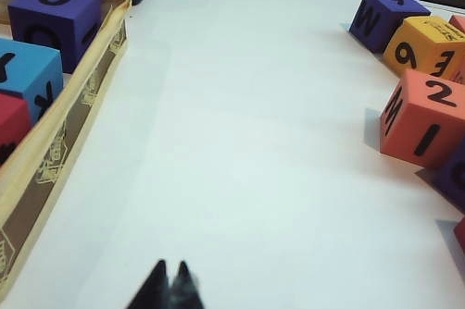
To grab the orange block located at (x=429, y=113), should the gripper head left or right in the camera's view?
Right
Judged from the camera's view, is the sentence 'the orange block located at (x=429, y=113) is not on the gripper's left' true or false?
True
